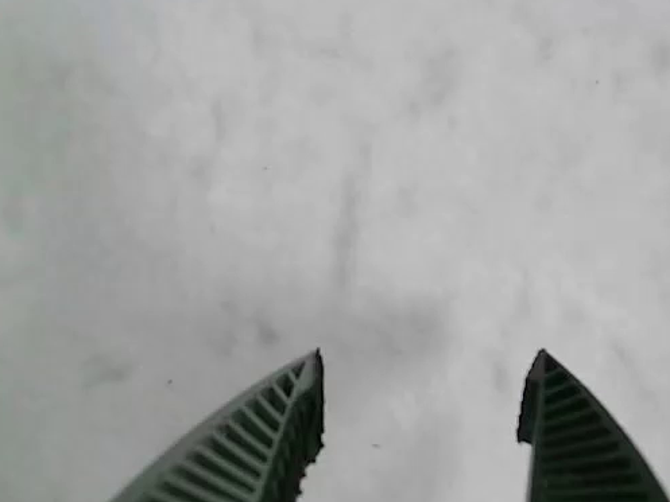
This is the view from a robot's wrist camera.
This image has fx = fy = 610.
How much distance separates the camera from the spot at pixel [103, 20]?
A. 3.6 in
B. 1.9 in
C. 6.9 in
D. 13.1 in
C.
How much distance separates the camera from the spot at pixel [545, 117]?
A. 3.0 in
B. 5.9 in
B.
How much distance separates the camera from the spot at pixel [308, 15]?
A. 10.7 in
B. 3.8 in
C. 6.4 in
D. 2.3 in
C.
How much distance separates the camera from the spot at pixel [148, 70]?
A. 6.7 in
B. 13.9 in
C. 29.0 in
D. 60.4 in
A.
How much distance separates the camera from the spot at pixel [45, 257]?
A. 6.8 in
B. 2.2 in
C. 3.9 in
A.
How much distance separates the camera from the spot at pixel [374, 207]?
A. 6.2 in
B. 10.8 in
A.
